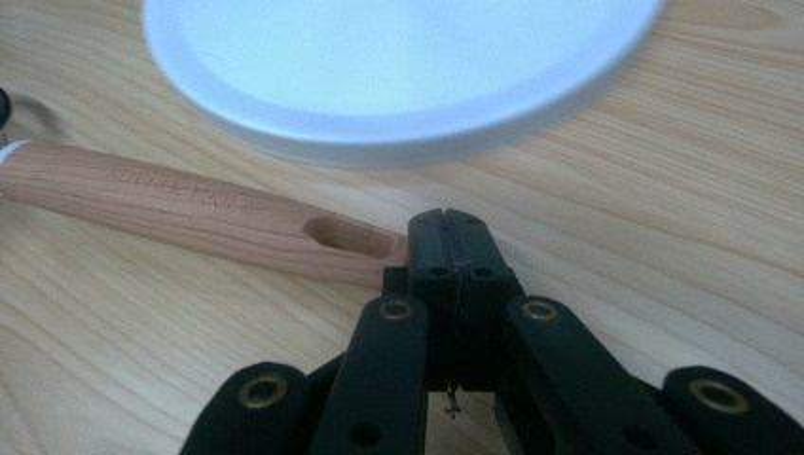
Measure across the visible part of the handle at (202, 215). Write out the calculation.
Actual size ≈ 2.0 cm
Edge pixels: (194, 249), (211, 179)
Apparent size = √((211 - 194)² + (249 - 179)²) = 72 px
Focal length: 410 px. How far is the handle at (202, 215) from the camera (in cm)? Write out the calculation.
Depth = focal length · actual size / apparent size = 410 · 2.0 / 72 = 11.4 cm
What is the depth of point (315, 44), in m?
0.15
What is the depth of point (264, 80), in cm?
14.3
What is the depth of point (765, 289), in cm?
10.3
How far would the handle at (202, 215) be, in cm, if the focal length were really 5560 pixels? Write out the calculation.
Depth = focal length · actual size / apparent size = 5560 · 2.0 / 72 = 154.4 cm
